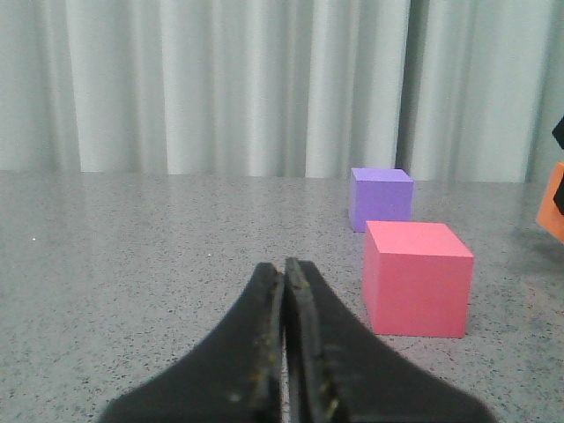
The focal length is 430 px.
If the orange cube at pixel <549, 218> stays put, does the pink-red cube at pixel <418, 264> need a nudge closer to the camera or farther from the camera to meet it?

Farther.

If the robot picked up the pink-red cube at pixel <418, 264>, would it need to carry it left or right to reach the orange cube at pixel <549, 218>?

Right.

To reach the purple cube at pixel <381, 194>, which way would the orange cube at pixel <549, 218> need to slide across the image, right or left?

Left.

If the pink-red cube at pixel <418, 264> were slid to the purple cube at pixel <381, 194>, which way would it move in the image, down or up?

Up.

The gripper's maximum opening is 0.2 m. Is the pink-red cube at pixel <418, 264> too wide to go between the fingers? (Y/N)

N.

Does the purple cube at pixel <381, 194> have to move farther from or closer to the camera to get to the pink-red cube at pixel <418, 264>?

Closer.

